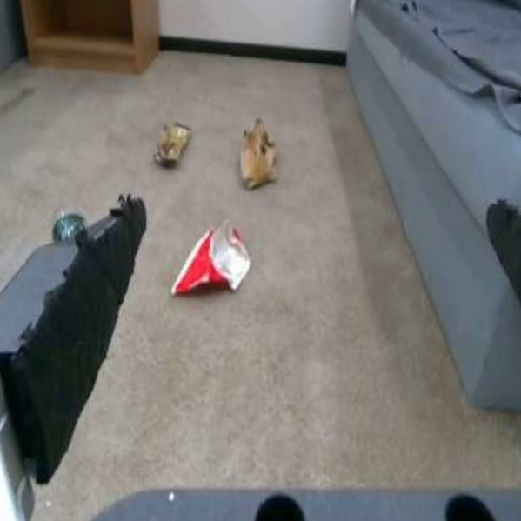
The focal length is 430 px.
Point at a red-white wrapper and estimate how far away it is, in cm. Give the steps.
Location: (219, 259)
Endpoints: (192, 252), (240, 282)
Span in the image = √((240 − 192)² + (282 − 252)²) = 57 px
Real span ≈ 9.7 cm
Distance = focal length × real span / span in the image = 430 × 9.7 / 57 = 73.2 cm
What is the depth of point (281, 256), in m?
0.807
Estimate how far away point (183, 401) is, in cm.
55.3
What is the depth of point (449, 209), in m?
0.666
